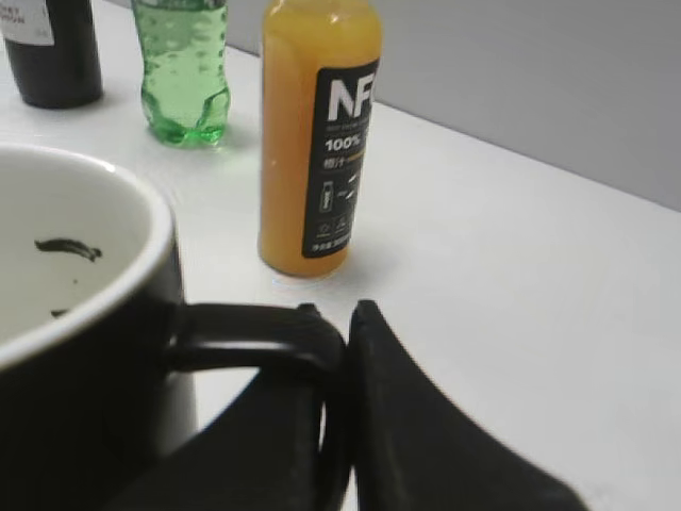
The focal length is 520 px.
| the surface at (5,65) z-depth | 43cm |
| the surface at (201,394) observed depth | 22cm |
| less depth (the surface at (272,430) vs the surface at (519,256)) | the surface at (272,430) |
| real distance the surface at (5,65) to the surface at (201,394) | 37cm |
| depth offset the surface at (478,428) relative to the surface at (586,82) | -30cm |
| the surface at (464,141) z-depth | 43cm |
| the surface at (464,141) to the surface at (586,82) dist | 10cm |
